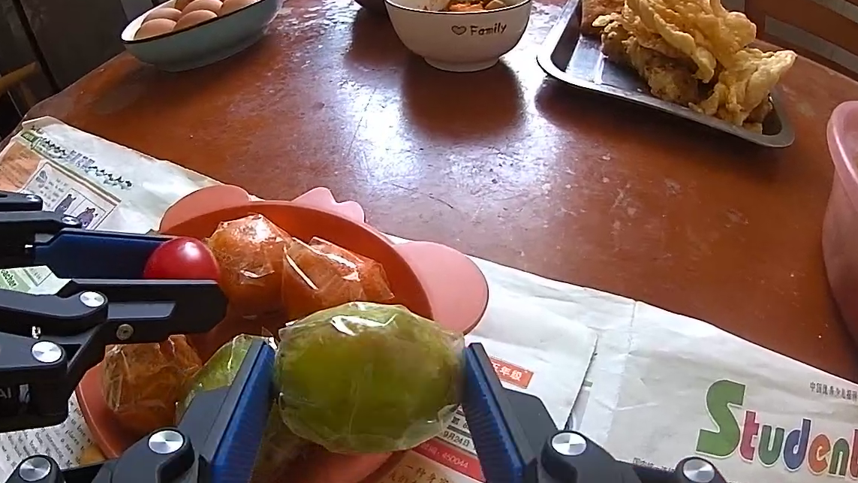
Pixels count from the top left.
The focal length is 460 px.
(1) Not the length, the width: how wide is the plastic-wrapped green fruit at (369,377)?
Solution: ~4.6 centimetres
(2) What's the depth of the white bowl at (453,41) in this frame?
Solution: ~29.7 centimetres
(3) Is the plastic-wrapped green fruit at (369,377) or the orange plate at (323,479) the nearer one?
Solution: the plastic-wrapped green fruit
